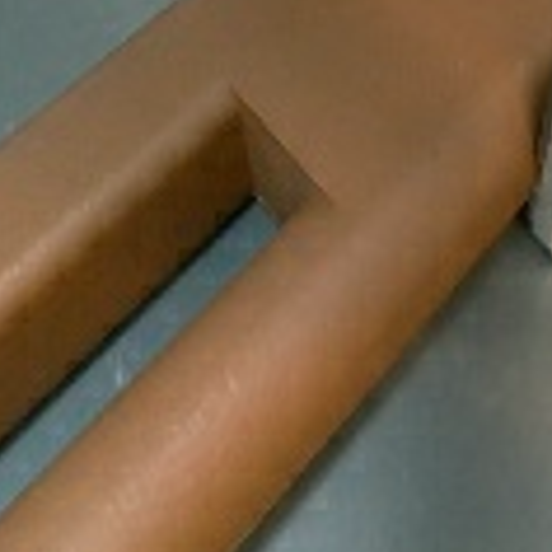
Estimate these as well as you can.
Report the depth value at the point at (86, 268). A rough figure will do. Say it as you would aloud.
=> Five inches.
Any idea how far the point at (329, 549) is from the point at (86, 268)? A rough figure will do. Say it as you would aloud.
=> Two inches.
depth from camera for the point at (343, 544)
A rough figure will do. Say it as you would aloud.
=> Four inches.
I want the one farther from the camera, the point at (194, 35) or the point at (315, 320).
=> The point at (194, 35).
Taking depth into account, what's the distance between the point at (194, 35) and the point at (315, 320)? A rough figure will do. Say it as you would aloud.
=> Two inches.
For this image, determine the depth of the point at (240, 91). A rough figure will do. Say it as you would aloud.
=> Five inches.
